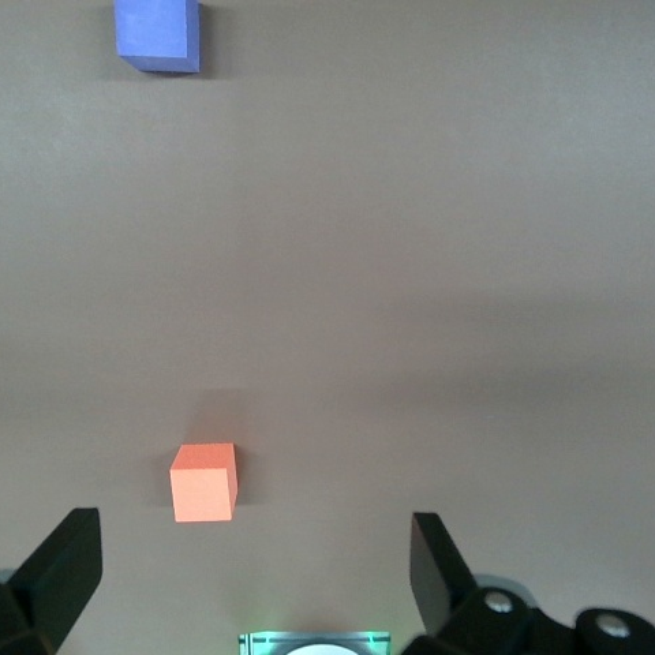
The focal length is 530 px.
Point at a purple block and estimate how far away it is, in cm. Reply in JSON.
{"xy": [157, 34], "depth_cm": 44.2}
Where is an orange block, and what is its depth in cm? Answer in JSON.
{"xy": [204, 482], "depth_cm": 55.5}
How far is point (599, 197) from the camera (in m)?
0.54
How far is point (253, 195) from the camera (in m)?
0.53
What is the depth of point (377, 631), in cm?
68.0
